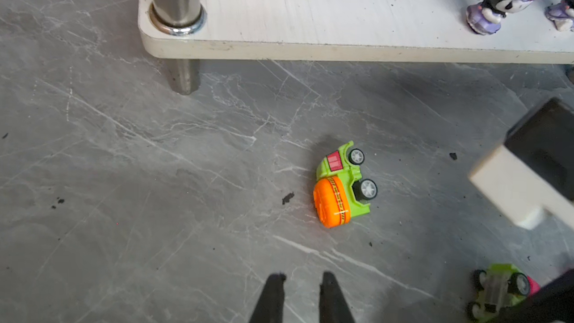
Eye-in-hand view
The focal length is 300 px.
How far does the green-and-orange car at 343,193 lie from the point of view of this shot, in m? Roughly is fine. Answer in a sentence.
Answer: The green-and-orange car at 343,193 has a depth from the camera of 0.20 m.
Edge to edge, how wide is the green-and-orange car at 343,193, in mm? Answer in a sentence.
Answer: The estimated width of the green-and-orange car at 343,193 is 35 mm.
